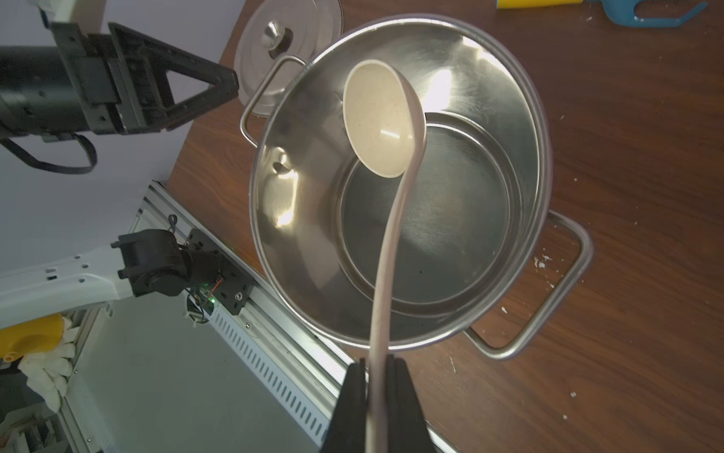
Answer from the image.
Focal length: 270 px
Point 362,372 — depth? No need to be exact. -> About 9 cm.
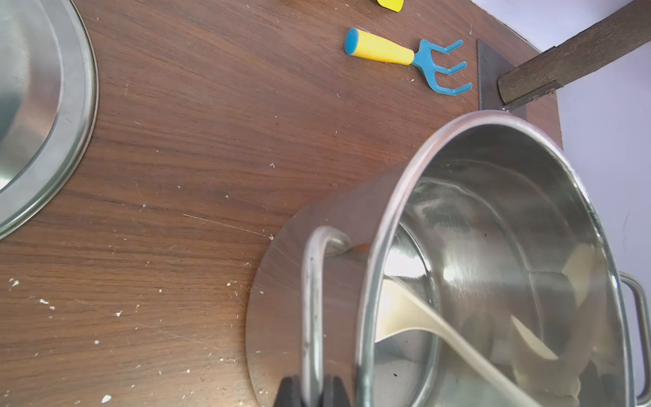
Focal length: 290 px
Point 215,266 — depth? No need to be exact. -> About 25 cm.
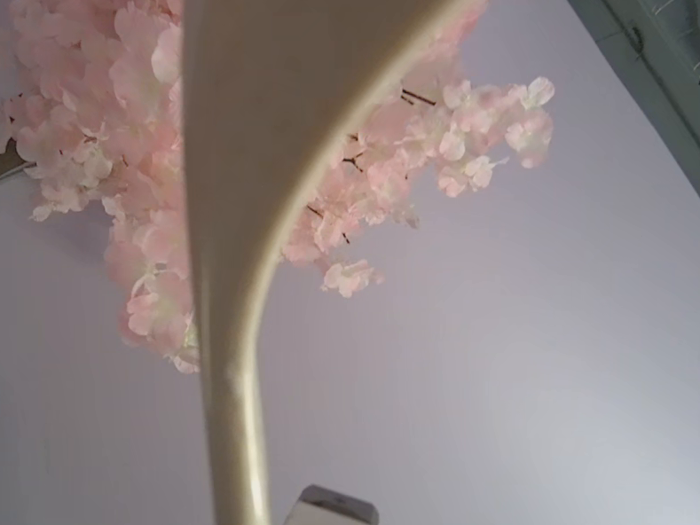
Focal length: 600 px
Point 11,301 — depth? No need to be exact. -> About 74 cm.
